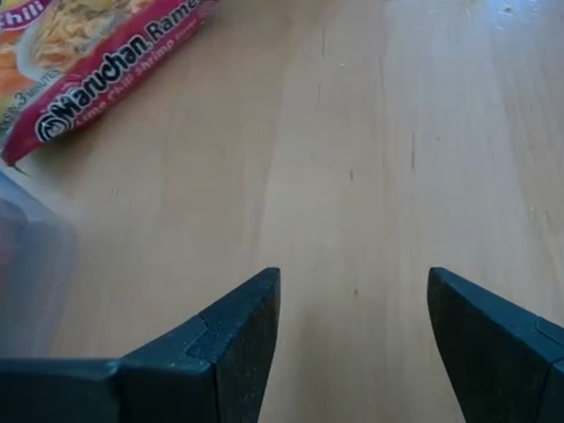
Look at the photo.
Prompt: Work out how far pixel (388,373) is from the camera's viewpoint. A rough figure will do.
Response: 11 centimetres

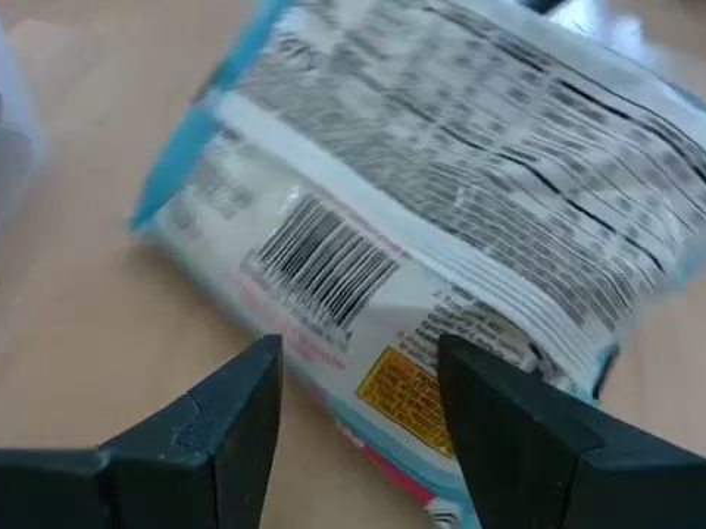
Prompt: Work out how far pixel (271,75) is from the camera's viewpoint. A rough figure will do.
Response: 13 centimetres

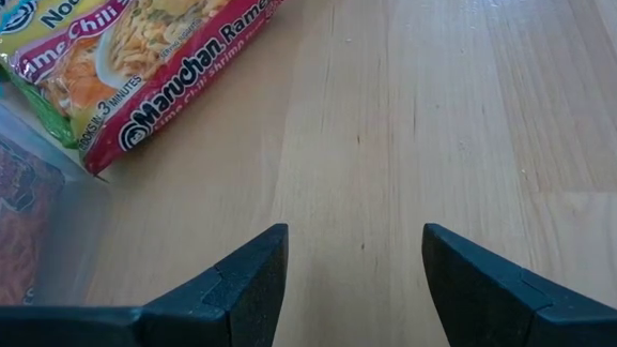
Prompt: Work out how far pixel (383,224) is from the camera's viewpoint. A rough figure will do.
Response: 13 centimetres

